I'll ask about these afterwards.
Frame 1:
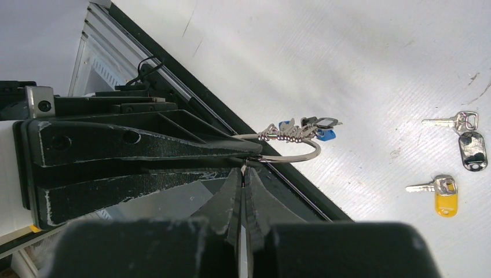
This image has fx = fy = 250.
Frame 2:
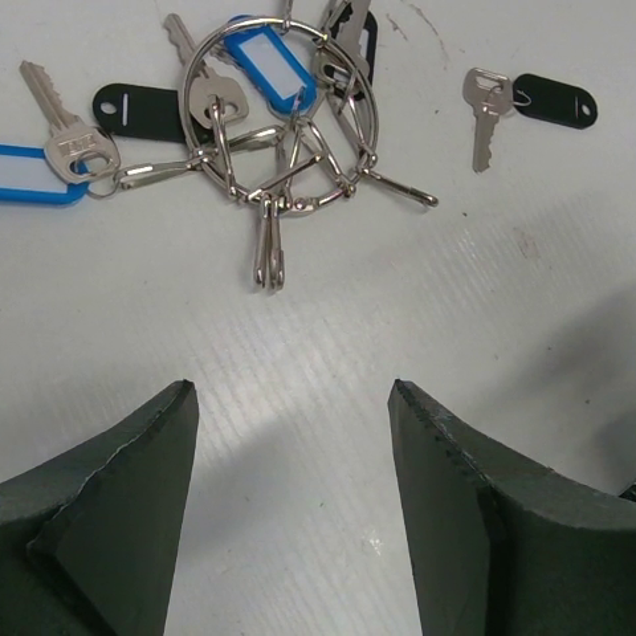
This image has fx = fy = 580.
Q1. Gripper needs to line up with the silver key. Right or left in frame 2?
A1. Left

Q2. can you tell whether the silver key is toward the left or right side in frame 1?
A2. Right

